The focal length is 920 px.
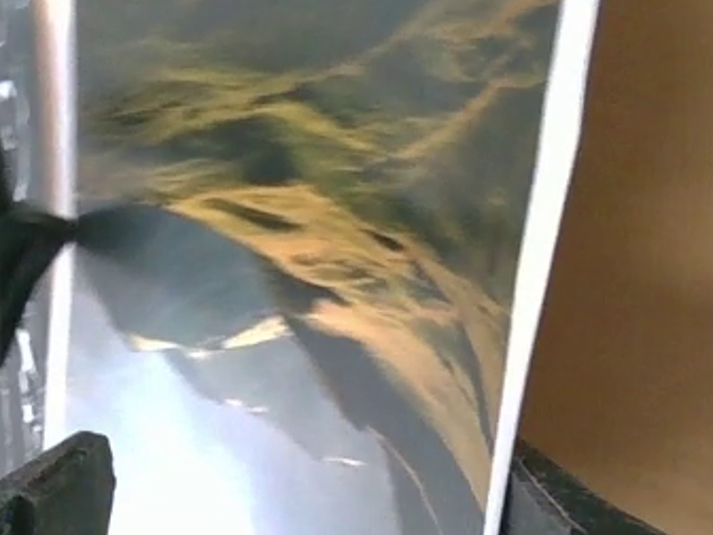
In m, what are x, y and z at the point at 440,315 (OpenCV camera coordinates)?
(0.019, 0.011, 0.214)

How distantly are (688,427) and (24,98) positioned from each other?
313mm

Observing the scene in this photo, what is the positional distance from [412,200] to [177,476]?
0.16 meters

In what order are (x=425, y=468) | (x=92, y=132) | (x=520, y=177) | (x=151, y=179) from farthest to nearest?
1. (x=92, y=132)
2. (x=151, y=179)
3. (x=425, y=468)
4. (x=520, y=177)

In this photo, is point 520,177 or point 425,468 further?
point 425,468

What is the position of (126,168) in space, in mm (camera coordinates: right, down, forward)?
(-80, -34, 322)

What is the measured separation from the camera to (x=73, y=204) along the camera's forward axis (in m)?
0.36

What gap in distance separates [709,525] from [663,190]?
0.205 ft

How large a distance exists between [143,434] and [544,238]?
20.6 cm

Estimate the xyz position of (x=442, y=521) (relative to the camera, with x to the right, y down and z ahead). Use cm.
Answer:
(2.1, 6.2, 22.2)

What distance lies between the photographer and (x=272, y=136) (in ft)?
0.83

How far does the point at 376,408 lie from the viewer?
0.23m

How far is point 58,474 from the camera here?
0.12 meters

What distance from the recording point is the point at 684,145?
16.4 cm

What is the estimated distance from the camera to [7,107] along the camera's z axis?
40.3cm

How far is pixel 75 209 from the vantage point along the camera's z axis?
360 mm

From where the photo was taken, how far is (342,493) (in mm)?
252

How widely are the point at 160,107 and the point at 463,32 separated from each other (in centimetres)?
13.2

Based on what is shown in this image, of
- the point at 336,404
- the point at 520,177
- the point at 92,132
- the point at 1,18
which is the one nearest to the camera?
the point at 520,177

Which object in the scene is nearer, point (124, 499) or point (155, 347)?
point (155, 347)

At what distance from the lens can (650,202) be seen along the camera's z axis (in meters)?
0.17

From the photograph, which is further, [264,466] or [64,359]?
[64,359]

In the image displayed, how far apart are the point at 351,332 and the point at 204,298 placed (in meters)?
0.07
